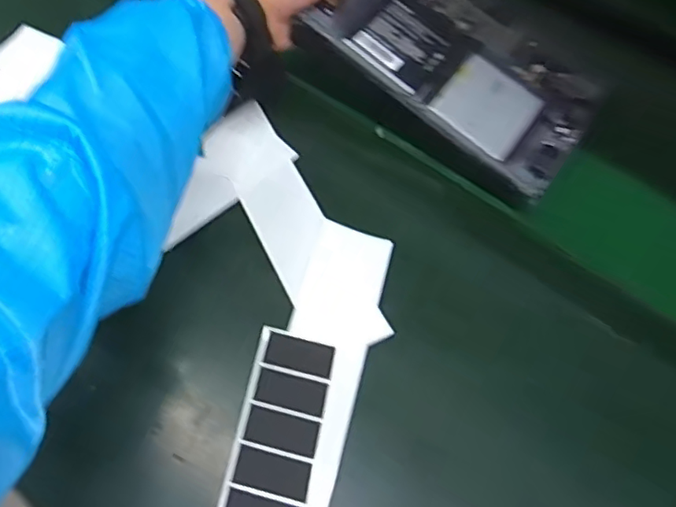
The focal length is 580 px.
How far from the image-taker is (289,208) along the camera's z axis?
0.47 metres

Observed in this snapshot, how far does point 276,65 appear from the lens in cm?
50.4

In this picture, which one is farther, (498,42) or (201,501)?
(498,42)

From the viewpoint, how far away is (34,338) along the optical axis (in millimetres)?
199

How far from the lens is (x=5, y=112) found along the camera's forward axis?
0.770 ft

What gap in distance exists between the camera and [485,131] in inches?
20.15

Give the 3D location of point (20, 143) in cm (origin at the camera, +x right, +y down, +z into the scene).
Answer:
(-14.5, -5.0, 24.2)

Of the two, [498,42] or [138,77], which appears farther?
[498,42]

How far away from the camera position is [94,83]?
0.29 meters

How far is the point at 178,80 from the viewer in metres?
0.32

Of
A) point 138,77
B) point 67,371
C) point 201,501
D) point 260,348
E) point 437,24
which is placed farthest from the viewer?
point 437,24

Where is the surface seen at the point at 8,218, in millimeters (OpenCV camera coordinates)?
(-134, -14, 216)

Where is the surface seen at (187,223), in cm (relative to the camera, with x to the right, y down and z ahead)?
(-12.0, -2.4, 44.1)

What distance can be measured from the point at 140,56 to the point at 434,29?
0.31 m

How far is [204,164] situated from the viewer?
46.5 centimetres

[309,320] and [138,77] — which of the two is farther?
[309,320]

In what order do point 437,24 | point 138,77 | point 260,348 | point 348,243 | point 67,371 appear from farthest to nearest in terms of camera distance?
point 437,24 > point 348,243 > point 260,348 > point 138,77 > point 67,371

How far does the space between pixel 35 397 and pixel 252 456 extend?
19.7 centimetres

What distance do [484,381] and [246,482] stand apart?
0.18 meters

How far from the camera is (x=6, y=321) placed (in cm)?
19.3

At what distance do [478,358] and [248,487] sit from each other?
18.2 cm

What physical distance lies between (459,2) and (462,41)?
0.04 meters

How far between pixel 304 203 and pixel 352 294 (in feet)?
0.28
